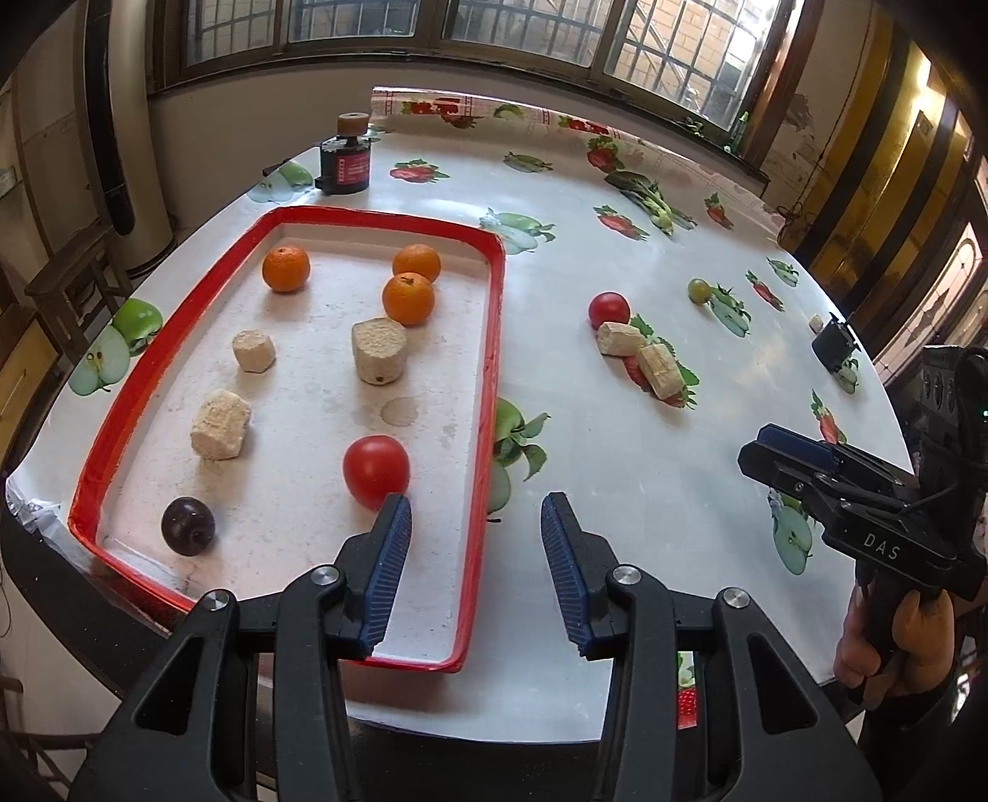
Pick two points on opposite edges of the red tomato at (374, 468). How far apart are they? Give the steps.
True size: about 3.1 cm
Opposite edges: (347, 487), (404, 450)
Apparent size = sqrt((404 - 347)^2 + (487 - 450)^2) = 68 px
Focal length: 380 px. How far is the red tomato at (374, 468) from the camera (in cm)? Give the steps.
Distance = focal length * true size / apparent size = 380 * 3.1 / 68 = 17.3 cm
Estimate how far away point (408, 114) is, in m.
0.461
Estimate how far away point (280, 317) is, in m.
0.233
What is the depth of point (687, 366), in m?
0.285
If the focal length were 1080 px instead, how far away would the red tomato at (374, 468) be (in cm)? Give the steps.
Distance = focal length * true size / apparent size = 1080 * 3.1 / 68 = 49.2 cm
